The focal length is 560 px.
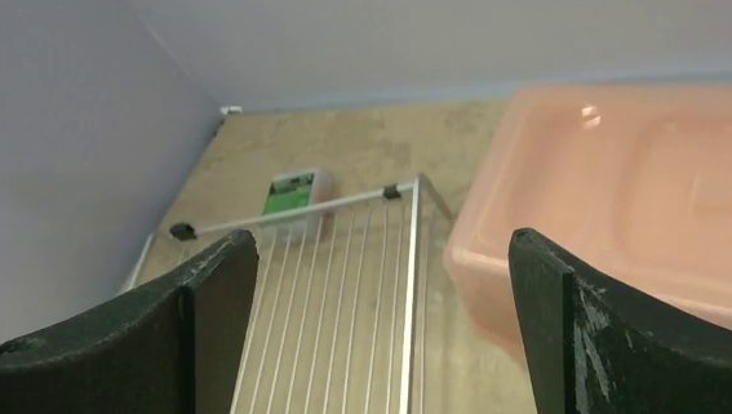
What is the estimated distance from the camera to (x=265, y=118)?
1.032 m

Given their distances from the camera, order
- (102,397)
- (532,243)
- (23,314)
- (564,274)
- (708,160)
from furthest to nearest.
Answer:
(23,314), (708,160), (532,243), (564,274), (102,397)

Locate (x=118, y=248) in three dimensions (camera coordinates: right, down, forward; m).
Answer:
(-0.421, 0.069, 0.973)

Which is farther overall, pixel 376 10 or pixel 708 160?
pixel 376 10

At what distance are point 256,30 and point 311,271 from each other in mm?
410

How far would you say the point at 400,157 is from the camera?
2.651 ft

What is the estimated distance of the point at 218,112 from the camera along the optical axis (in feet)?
3.743

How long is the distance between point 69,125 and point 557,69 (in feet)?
2.449

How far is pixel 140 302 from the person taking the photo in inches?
3.78

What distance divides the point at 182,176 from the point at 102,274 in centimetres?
22.9

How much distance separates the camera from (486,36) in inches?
29.27

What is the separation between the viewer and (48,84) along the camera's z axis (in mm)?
867

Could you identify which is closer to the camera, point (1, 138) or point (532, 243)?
point (532, 243)

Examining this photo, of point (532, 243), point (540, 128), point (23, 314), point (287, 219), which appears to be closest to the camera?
point (532, 243)

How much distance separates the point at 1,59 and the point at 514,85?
737 millimetres

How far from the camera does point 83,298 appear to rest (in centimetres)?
93.0

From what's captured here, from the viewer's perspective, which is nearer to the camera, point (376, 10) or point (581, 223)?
point (581, 223)

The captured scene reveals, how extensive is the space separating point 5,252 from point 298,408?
510 mm

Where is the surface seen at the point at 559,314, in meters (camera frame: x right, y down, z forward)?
(0.038, 0.021, 0.108)

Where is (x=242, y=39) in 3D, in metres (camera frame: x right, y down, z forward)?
(-0.206, -0.280, 0.932)

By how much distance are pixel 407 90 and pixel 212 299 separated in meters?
0.795

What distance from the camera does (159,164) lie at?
1.033 m

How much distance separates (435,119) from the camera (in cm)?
82.1
